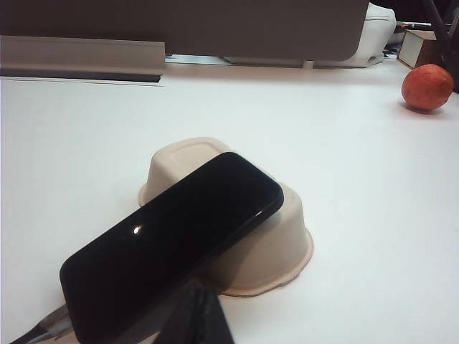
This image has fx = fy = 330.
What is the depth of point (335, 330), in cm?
22.5
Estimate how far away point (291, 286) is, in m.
0.26
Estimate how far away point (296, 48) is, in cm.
71.2
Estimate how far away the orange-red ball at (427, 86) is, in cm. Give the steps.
True span ~ 7.2 cm
Edges: (417, 107), (438, 66)
Span in the image = sqrt((438 - 417)**2 + (107 - 66)**2) = 46 px
Distance = focal length * true span / span in the image = 330 * 7.2 / 46 = 51.7 cm
